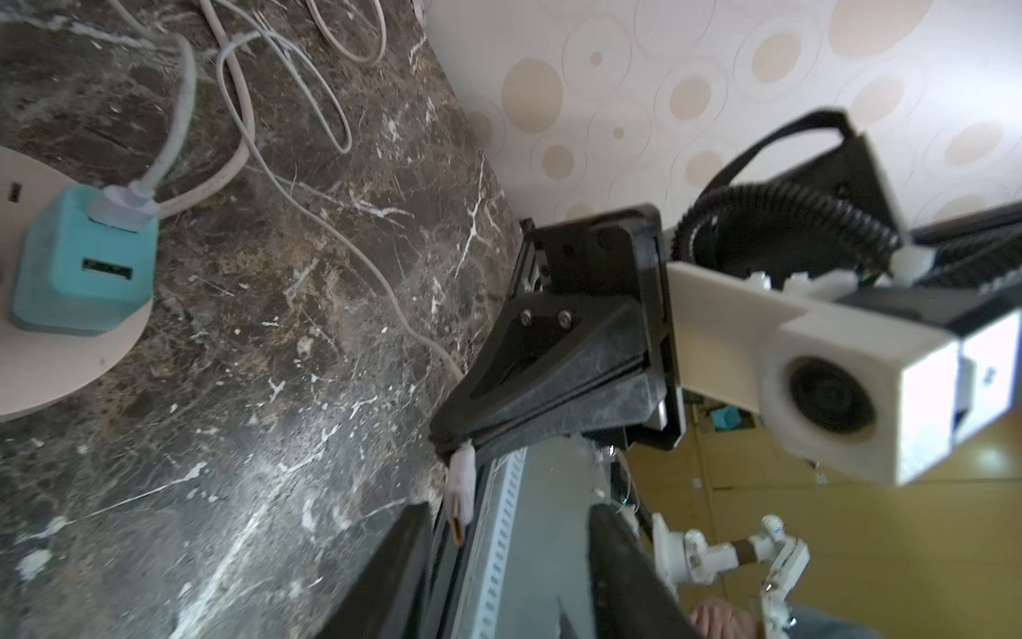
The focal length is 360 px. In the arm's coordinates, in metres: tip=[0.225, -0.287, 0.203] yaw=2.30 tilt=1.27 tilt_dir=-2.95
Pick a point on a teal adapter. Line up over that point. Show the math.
Teal adapter: pixel (87, 267)
Where the gripper would land: (184, 524)
Gap right in the image ~ -0.081 m
Gap up in the image ~ 0.073 m
Image right, in the arm's axes = (cos(yaw), sin(yaw)) = (cos(2.30), sin(2.30)) = (-0.666, 0.746)
Image up, in the arm's axes = (-sin(yaw), cos(yaw)) = (-0.746, -0.666)
Move = gap right * image right + gap up * image up = -0.081 * (-0.666, 0.746) + 0.073 * (-0.746, -0.666) = (-0.001, -0.109) m
Goal = tip + move = (0.225, -0.287) + (-0.001, -0.109) = (0.224, -0.396) m
Distance to move = sqrt((-0.001)**2 + (-0.109)**2) = 0.109 m
Lined up already (within 0.02 m)? 0.109 >= 0.02, so no
